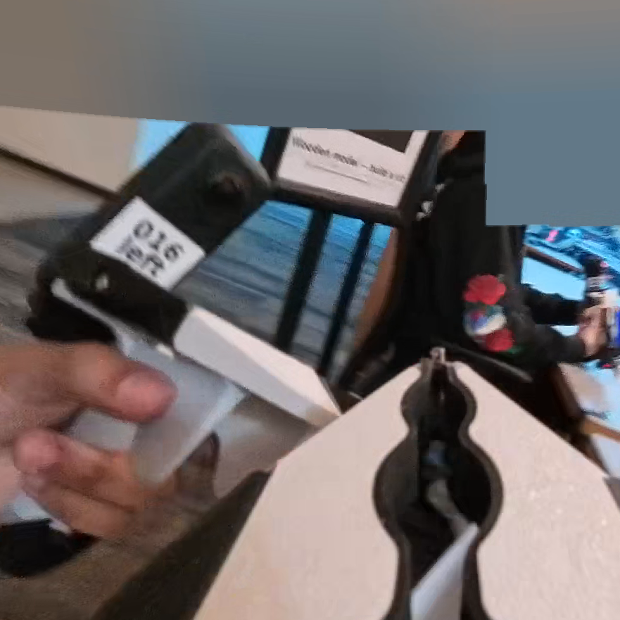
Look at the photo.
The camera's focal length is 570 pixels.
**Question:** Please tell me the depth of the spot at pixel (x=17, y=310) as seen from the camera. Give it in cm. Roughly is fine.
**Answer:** 239 cm or so.

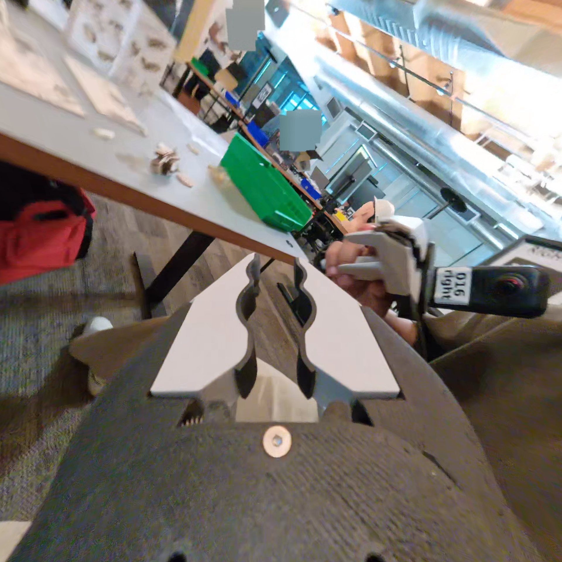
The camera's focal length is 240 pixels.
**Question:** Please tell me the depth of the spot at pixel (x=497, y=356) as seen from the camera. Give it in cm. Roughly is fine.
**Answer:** 27 cm or so.

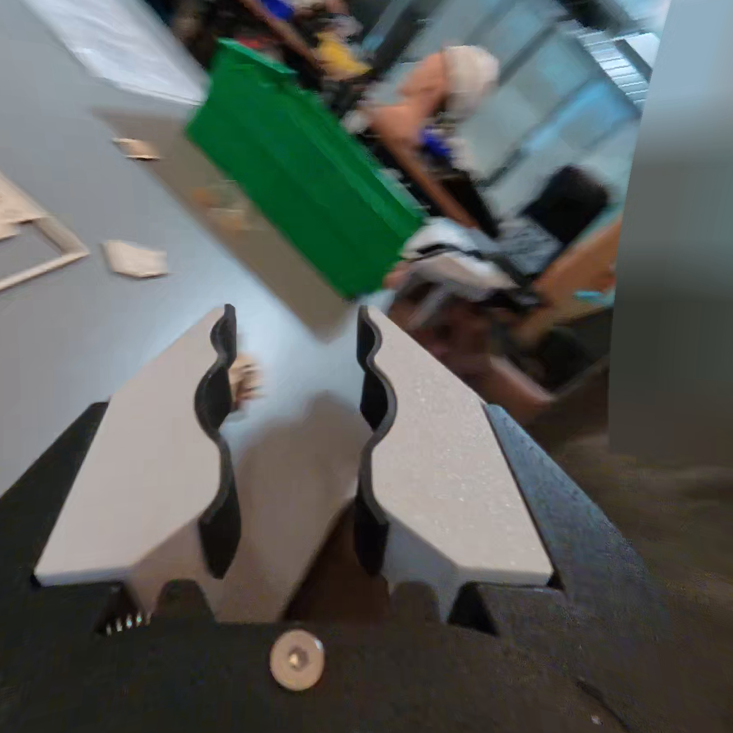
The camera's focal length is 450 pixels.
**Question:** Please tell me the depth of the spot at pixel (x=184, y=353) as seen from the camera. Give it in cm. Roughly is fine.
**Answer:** 10 cm or so.

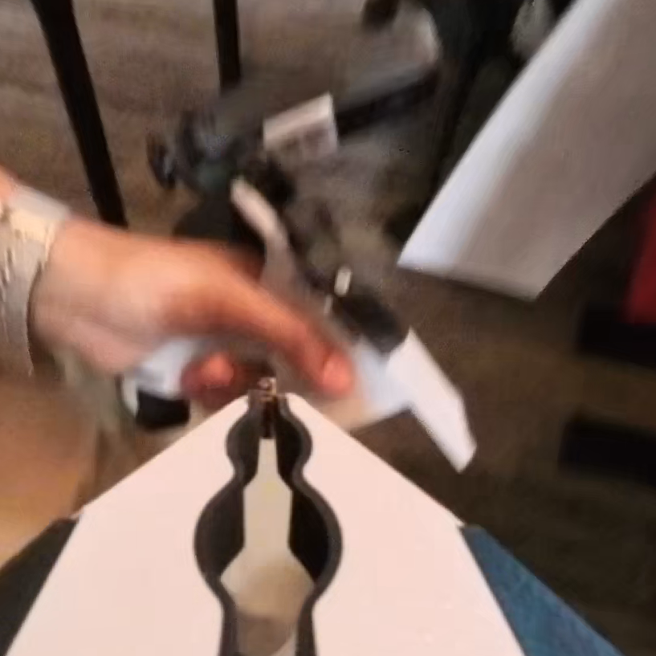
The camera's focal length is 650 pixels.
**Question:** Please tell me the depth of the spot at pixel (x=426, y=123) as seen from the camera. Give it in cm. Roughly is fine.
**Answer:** 138 cm or so.

